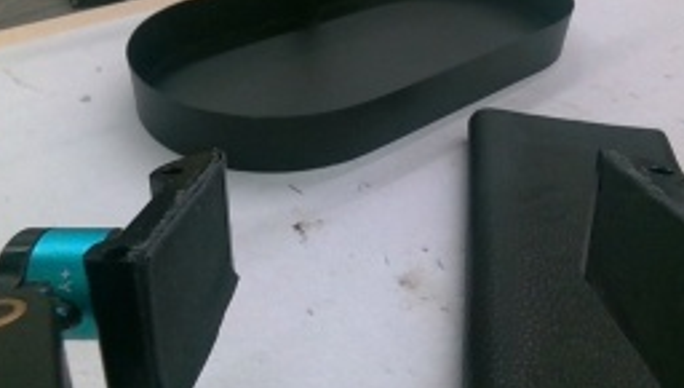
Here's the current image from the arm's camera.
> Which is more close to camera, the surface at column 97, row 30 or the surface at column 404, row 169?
surface at column 404, row 169
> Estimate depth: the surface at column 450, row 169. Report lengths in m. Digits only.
0.275
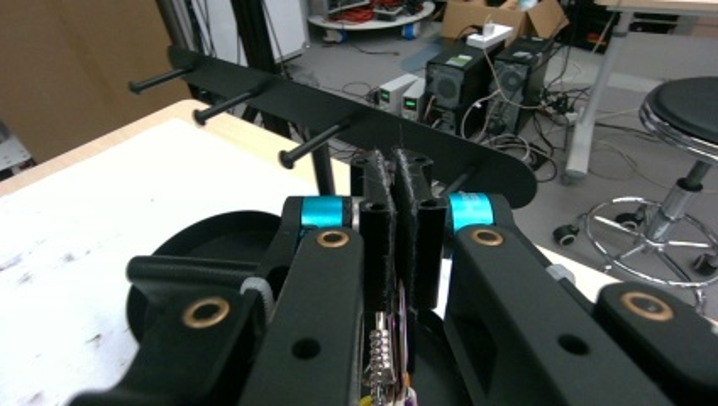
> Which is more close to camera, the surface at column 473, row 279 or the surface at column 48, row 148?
surface at column 473, row 279
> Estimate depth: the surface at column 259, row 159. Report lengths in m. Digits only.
0.489
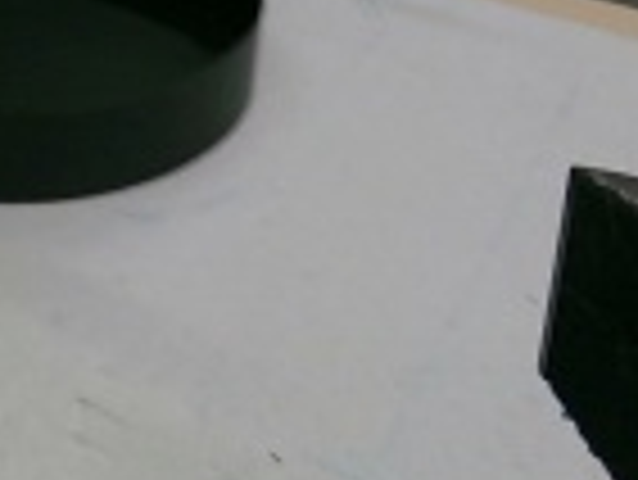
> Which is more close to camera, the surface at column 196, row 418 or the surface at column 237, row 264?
surface at column 196, row 418
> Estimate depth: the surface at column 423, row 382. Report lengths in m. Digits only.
0.238
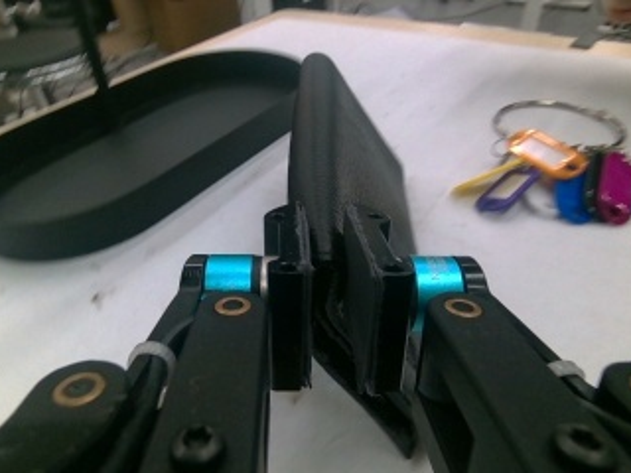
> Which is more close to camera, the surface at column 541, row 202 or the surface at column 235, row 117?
surface at column 541, row 202
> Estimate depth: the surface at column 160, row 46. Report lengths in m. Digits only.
2.561
